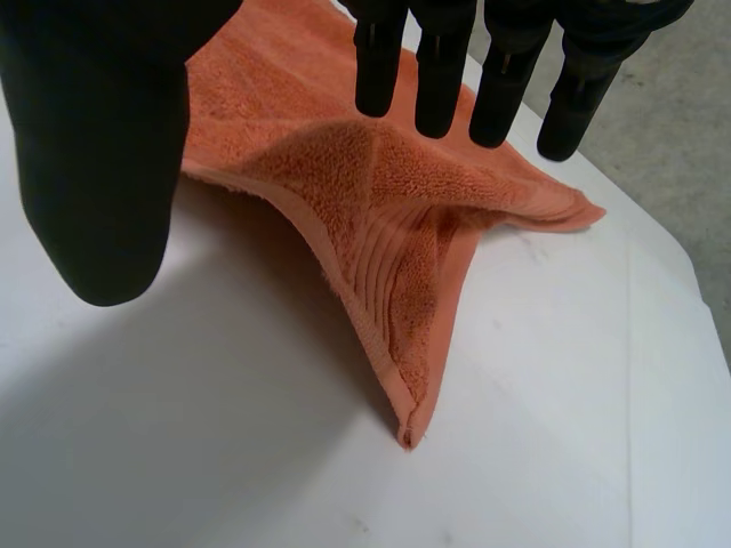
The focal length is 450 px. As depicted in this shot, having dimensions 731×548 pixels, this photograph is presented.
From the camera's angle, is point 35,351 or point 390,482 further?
point 390,482

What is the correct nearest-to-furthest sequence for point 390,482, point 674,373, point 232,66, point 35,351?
point 35,351
point 390,482
point 232,66
point 674,373

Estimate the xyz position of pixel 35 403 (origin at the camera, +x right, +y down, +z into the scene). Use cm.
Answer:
(-8.9, 3.6, 12.2)

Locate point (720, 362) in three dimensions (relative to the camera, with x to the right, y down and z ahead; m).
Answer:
(0.335, 0.086, 0.416)

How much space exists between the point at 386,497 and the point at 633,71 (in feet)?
2.124

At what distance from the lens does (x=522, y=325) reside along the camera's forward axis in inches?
10.74

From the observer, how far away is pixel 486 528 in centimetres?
17.2

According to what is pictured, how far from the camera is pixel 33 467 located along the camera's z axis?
0.374ft

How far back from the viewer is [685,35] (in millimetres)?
547

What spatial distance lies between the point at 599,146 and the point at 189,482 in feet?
2.260

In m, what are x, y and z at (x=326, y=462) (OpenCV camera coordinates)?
(-0.012, 0.066, 0.154)

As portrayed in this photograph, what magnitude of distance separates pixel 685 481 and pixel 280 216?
27.9 centimetres

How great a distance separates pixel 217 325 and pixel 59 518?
0.071m

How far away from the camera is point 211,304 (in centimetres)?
16.8

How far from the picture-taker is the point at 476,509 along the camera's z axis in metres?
0.175

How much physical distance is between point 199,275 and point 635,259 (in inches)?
18.00

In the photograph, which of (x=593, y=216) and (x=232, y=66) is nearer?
(x=232, y=66)

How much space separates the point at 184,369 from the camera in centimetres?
14.8

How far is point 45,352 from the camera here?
0.426 ft

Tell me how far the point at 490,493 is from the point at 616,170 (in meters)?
0.608

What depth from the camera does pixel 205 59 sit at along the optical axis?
0.847 feet

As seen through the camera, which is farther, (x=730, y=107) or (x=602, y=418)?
(x=730, y=107)

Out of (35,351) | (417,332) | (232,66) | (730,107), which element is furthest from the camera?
(730,107)
